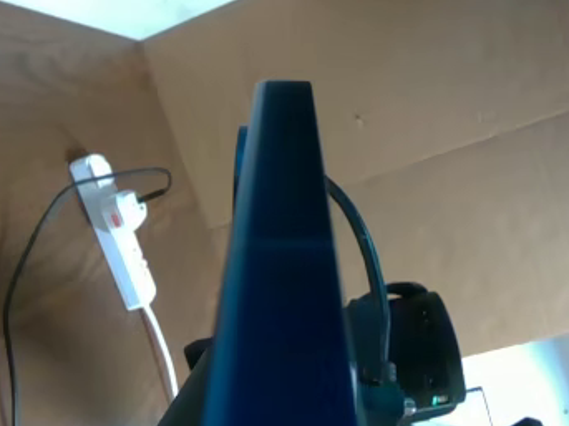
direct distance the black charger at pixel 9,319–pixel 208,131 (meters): 0.651
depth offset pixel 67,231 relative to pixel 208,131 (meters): -0.455
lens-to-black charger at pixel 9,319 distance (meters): 0.488
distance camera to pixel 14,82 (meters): 0.605
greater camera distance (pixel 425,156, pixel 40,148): pixel 425,156
